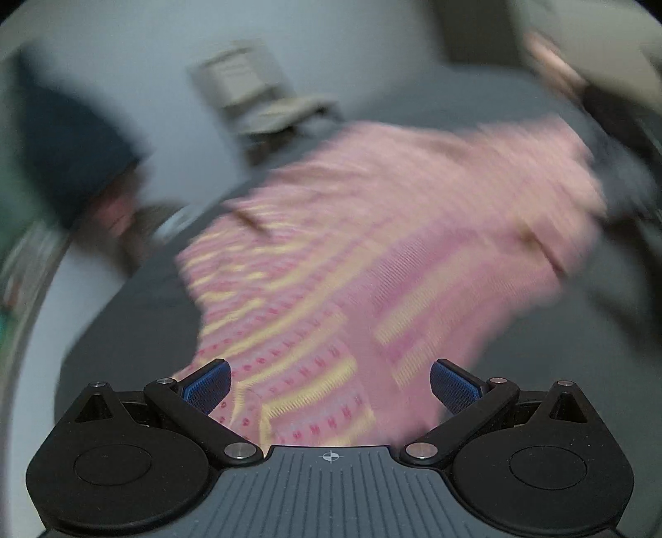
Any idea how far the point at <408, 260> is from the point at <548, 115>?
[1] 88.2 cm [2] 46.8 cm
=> 2
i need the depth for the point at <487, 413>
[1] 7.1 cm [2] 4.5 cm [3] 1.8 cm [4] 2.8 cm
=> 1
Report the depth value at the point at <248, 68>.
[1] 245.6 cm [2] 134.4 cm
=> 2
